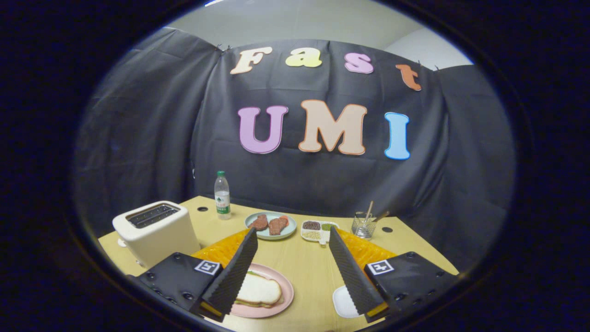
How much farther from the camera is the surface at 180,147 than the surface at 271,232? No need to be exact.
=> 221 mm
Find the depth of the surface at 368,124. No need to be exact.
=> 730 mm
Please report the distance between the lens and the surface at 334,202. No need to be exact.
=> 816 mm
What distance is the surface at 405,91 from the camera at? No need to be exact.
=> 652 mm
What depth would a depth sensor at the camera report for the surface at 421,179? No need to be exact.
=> 686 mm
